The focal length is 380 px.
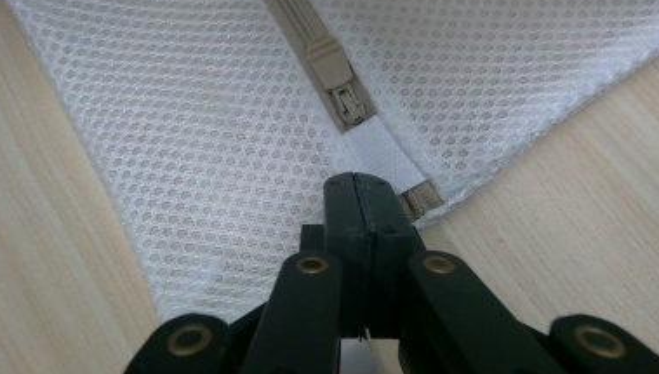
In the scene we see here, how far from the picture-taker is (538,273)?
11.2 centimetres

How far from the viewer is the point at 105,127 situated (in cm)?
12.1

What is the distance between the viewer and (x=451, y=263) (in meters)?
0.062

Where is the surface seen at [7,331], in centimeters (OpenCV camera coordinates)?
(-10.0, 4.5, 11.5)

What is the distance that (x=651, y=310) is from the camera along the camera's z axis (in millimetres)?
109

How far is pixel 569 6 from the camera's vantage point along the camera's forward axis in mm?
122

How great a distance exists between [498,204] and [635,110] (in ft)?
0.173

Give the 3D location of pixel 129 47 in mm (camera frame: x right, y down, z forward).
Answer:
(-68, -48, 126)

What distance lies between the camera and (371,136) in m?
0.110

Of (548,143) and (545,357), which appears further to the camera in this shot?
(548,143)

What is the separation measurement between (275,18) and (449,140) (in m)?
0.070

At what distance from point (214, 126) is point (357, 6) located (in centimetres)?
6.2

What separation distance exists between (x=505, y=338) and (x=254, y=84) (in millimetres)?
102

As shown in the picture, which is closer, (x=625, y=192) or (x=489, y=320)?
(x=489, y=320)

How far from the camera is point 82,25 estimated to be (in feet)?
0.417

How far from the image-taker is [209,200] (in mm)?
116

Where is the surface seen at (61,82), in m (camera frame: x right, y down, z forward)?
(-0.091, -0.035, 0.125)

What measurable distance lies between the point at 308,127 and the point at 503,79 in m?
0.063

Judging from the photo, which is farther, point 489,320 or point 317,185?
point 317,185

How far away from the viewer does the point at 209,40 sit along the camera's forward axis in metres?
0.125
